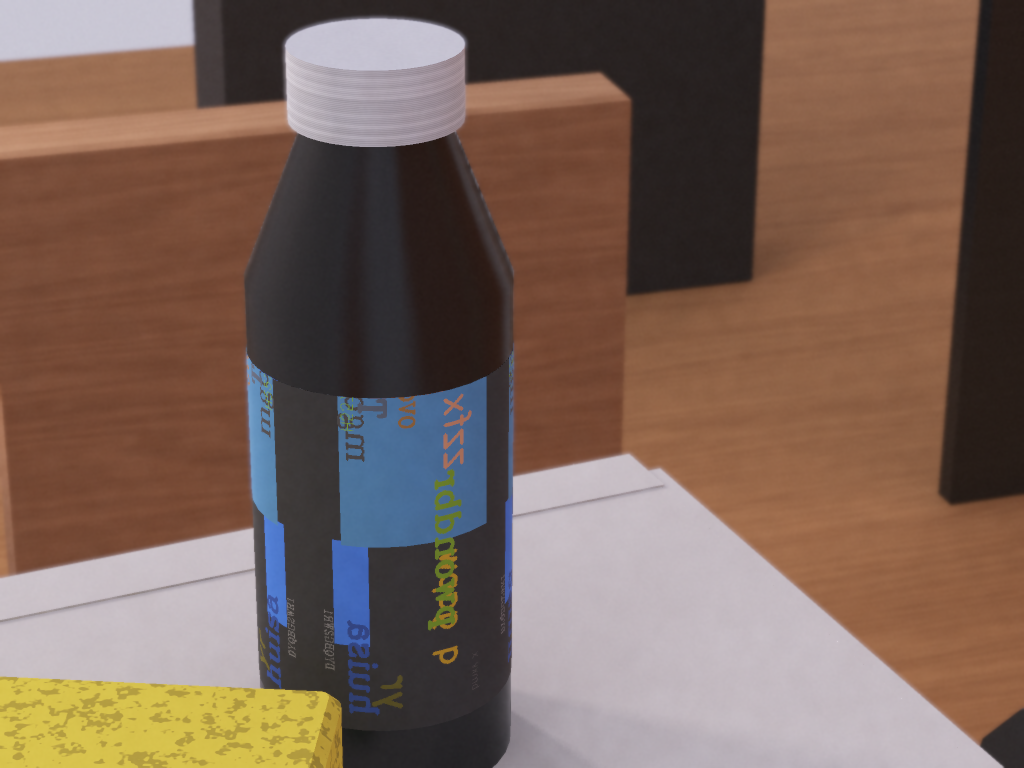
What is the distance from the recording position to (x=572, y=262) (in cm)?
191.5

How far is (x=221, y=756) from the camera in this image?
407 mm

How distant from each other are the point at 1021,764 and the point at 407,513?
37.3 centimetres

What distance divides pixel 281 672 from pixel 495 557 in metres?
0.04

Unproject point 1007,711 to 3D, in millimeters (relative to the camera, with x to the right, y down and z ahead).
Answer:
(542, 358, 2787)

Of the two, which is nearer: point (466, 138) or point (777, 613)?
point (777, 613)

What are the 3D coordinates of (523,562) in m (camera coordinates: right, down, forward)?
(0.002, 0.038, 0.542)

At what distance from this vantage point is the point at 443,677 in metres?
0.45

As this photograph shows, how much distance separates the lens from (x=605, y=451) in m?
1.99

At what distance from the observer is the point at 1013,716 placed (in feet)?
2.47

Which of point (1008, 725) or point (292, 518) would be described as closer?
point (292, 518)

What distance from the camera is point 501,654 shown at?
1.519 ft

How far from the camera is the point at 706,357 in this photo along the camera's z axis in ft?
12.01

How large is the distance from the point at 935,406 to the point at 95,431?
188.3 centimetres

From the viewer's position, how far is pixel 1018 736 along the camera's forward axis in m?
0.75

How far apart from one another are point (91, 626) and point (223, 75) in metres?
3.07

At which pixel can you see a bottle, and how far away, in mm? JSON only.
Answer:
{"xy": [384, 405], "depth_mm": 427}

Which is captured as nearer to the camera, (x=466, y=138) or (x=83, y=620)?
(x=83, y=620)
